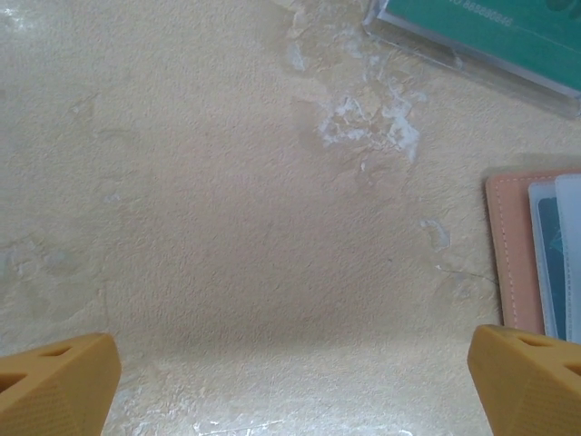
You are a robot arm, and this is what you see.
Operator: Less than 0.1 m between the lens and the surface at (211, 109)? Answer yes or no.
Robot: No
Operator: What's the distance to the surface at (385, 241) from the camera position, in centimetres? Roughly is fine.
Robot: 14 cm
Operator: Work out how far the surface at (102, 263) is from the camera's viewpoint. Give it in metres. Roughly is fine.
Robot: 0.13 m
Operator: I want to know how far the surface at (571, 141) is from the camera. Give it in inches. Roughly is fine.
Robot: 6 in
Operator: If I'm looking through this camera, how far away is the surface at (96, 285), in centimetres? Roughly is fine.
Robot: 13 cm
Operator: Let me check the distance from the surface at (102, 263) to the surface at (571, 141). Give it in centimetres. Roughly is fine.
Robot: 20 cm
